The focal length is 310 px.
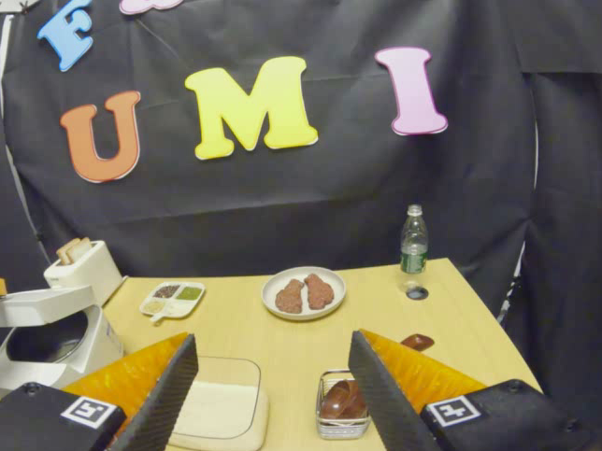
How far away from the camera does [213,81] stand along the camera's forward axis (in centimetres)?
77.7

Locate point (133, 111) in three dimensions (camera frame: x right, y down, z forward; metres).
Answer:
(-0.509, -0.404, 0.757)

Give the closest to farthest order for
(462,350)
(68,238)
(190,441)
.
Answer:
(190,441), (462,350), (68,238)

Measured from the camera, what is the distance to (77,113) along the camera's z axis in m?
0.699

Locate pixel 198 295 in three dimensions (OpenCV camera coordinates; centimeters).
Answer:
(-26.5, 21.1, 73.5)

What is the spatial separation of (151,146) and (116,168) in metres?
0.147

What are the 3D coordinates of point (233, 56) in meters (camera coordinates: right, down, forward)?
(-0.191, -0.583, 0.757)

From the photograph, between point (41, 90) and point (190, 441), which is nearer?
point (190, 441)

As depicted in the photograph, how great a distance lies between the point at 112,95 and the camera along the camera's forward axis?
72.0 cm

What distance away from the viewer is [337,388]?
36.1 centimetres

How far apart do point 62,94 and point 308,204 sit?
0.913 meters

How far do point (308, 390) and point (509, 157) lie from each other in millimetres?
977

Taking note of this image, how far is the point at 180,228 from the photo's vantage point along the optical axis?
0.883 m

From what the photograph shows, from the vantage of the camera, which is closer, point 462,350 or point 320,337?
point 462,350

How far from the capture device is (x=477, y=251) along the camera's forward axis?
0.919 m

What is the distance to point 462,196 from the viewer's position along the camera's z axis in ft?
2.830

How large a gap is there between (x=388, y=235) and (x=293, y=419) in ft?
2.207

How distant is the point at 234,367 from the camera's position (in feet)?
1.540

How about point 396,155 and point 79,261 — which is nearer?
point 79,261

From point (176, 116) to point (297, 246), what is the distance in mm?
590

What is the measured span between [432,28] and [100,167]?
1209 mm

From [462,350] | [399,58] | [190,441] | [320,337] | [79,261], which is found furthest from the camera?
[399,58]

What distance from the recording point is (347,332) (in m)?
0.575
